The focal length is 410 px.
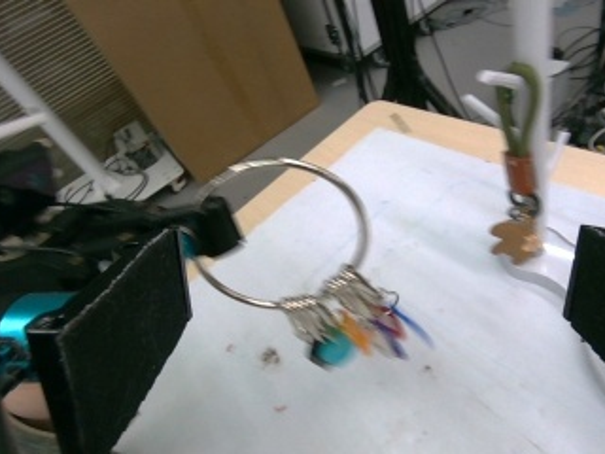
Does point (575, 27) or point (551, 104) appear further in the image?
point (575, 27)

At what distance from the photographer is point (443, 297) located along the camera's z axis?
0.383 meters

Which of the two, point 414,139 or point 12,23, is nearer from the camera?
point 414,139

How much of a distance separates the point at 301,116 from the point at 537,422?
193.3 cm

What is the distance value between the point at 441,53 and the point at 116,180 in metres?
1.718

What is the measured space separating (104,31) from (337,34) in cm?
104.6

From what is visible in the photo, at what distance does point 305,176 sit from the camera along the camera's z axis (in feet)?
2.075

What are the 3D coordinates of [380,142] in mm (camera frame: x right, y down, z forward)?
(114, -122, 587)

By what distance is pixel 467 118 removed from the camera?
1.573 metres

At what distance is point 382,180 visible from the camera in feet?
1.739

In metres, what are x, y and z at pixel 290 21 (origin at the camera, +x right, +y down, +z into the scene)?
(-0.064, -1.136, 2.273)

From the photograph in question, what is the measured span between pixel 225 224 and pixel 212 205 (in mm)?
11

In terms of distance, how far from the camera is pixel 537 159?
0.280 meters

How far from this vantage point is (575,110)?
1.341 metres

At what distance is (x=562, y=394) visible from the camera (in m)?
0.290

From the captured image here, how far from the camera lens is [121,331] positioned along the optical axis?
0.069m

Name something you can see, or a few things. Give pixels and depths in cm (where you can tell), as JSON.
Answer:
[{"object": "big metal ring", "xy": [286, 231]}, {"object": "orange tag", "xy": [520, 174], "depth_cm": 28.4}, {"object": "small charm", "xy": [517, 239], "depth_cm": 33.2}]

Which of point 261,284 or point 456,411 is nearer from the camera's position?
point 456,411
